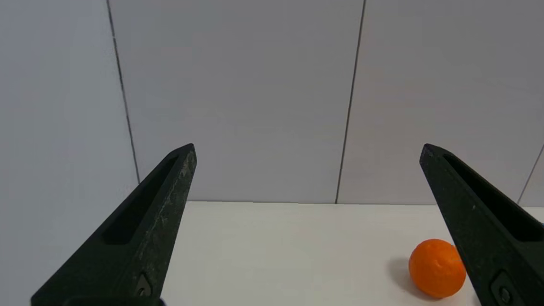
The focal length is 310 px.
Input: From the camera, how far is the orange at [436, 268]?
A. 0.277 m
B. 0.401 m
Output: B
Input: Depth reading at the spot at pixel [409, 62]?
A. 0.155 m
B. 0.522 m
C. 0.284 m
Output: B
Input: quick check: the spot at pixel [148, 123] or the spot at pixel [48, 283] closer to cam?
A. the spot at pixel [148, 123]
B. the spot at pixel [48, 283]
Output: B
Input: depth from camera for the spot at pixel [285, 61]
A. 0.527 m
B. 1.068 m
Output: A
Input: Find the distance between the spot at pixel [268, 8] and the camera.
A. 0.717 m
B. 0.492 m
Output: B
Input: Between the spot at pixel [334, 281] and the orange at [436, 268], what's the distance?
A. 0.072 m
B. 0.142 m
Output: B
